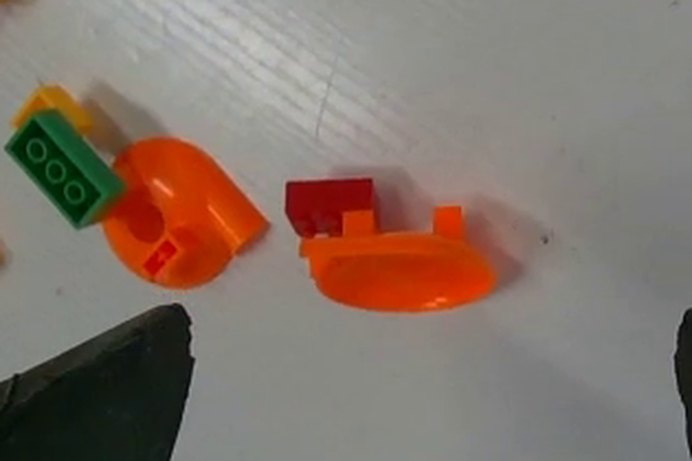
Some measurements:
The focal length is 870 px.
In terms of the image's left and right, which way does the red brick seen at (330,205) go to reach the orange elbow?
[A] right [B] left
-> [B] left
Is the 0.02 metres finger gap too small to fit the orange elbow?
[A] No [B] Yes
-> [B] Yes
